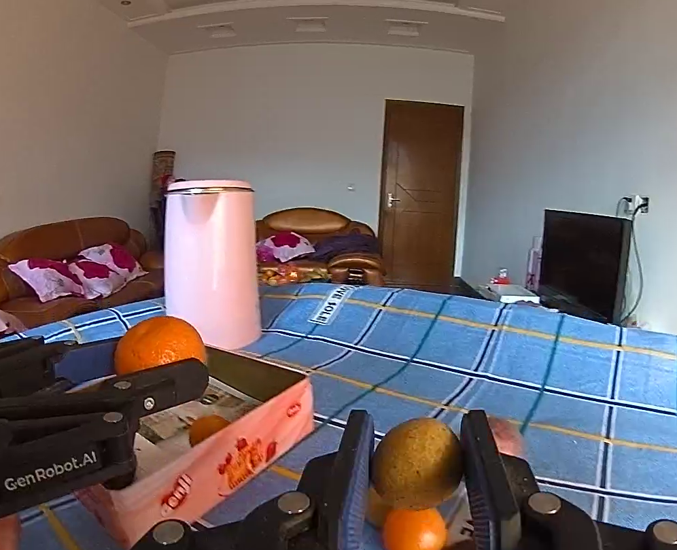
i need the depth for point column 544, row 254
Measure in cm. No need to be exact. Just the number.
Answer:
208
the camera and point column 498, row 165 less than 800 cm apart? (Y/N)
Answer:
Y
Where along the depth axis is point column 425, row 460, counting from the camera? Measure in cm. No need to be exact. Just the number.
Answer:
10
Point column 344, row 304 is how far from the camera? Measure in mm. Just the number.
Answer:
592
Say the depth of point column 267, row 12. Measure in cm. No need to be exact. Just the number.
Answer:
348
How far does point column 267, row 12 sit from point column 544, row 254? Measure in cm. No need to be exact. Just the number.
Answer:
340
